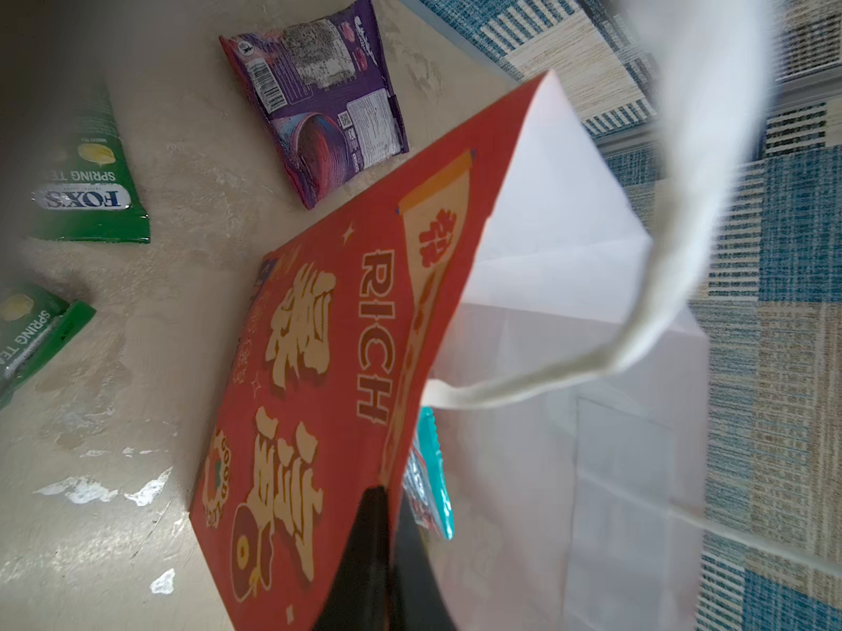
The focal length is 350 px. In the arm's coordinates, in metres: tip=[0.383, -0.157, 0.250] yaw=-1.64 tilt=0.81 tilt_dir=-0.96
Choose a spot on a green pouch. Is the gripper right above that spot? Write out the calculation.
Green pouch: at (86, 202)
Going straight down, the gripper lands at: (300, 452)
Offset right in the image ≈ -0.063 m
Offset up in the image ≈ 0.111 m
Image right, in the arm's axes = (cos(yaw), sin(yaw)) = (cos(-1.64), sin(-1.64)) = (-0.069, -0.998)
Image up, in the arm's axes = (-sin(yaw), cos(yaw)) = (0.998, -0.069)
Move = offset right × image right + offset up × image up = -0.063 × (-0.069, -0.998) + 0.111 × (0.998, -0.069) = (0.115, 0.055) m
Target = tip + move = (0.383, -0.157) + (0.115, 0.055) = (0.498, -0.102) m
Distance to move = √(0.115² + 0.055²) = 0.127 m
Lined up (within 0.02 m)? 0.127 ≥ 0.02, so no
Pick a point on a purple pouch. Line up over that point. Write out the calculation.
Purple pouch: at (311, 71)
Going straight down, the gripper lands at: (300, 452)
Offset right in the image ≈ 0.084 m
Offset up in the image ≈ 0.239 m
Image right, in the arm's axes = (cos(yaw), sin(yaw)) = (cos(-1.64), sin(-1.64)) = (-0.069, -0.998)
Image up, in the arm's axes = (-sin(yaw), cos(yaw)) = (0.998, -0.069)
Move = offset right × image right + offset up × image up = 0.084 × (-0.069, -0.998) + 0.239 × (0.998, -0.069) = (0.233, -0.100) m
Target = tip + move = (0.383, -0.157) + (0.233, -0.100) = (0.616, -0.257) m
Distance to move = √(0.233² + (-0.100)²) = 0.254 m
Lined up before the move (within 0.02 m)? 0.254 ≥ 0.02, so no
